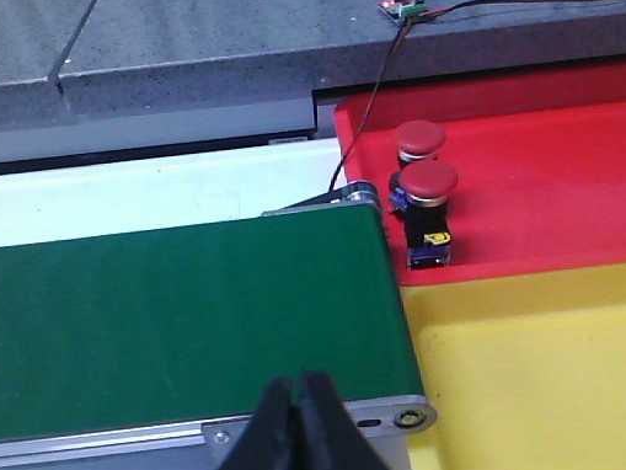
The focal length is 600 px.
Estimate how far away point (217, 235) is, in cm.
39.2
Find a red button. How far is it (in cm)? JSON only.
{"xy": [427, 179], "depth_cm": 40.0}
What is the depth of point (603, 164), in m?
0.513
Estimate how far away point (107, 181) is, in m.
0.577
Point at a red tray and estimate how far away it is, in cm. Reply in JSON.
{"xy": [570, 155], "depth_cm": 52.7}
